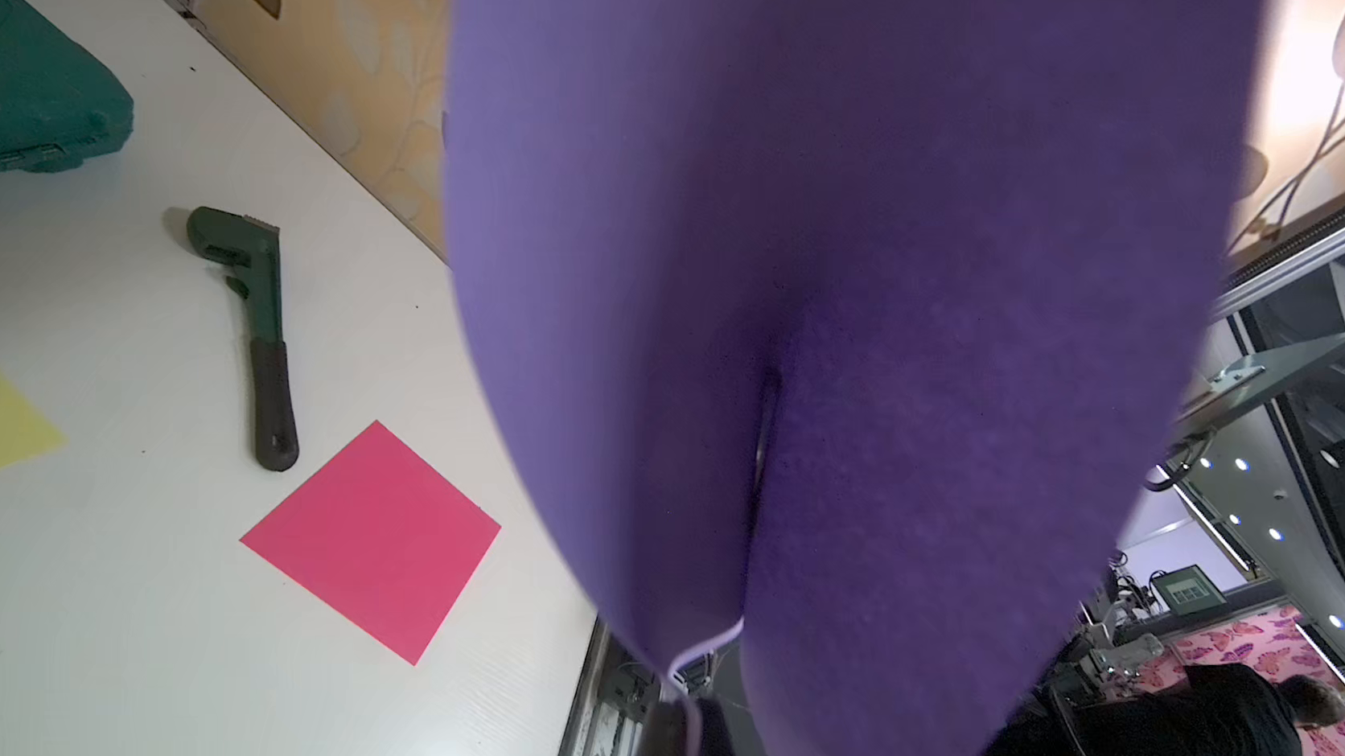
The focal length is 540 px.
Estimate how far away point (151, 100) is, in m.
0.477
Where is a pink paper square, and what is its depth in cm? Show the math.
Location: (379, 537)
Edges: (327, 603), (429, 465)
Apparent size = sqrt((429 - 327)^2 + (603 - 465)^2) = 172 px
Actual size: about 13.6 cm
Depth = focal length * actual size / apparent size = 540 * 13.6 / 172 = 42.7 cm
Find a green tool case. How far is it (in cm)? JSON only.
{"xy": [47, 125], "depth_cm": 36.3}
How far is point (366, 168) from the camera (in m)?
0.690
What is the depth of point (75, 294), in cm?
36.5
